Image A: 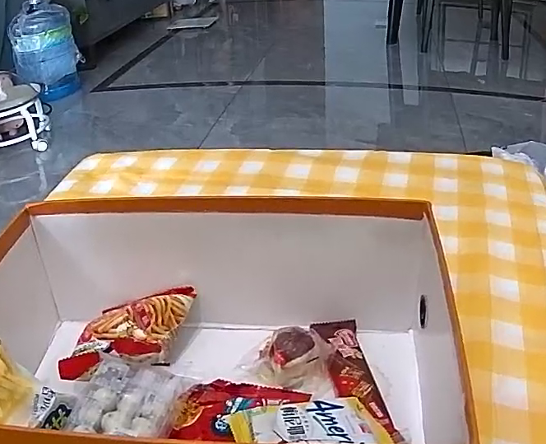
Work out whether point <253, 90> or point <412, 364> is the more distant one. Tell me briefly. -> Point <253, 90> is the farther one.
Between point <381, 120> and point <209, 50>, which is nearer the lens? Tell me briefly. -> That would be point <381, 120>.
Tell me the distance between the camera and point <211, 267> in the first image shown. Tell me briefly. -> It's roughly 0.45 m from the lens.
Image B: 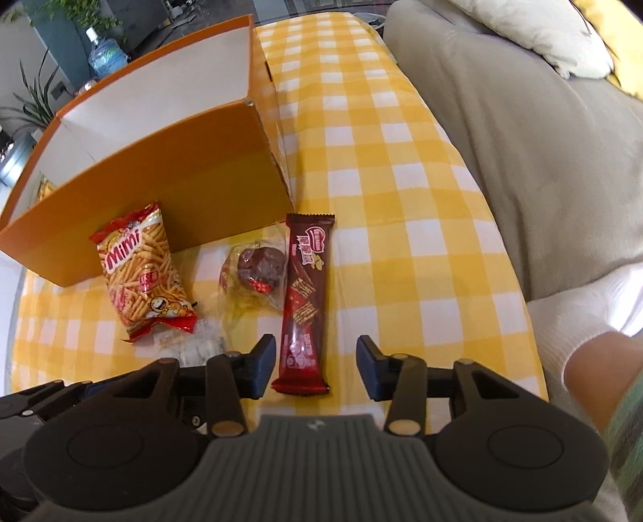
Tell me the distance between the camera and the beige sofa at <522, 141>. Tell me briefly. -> Around 0.30 m.
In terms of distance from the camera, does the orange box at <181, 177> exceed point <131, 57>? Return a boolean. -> False
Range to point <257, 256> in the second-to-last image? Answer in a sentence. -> The camera is 0.44 m from point <257, 256> in the second-to-last image.
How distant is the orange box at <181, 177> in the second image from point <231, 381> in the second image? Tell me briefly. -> Just about 0.15 m.
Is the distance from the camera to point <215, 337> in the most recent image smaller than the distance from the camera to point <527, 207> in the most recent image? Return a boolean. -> True
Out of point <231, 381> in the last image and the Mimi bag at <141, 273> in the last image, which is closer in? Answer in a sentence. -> It looks like point <231, 381> in the last image is nearer.
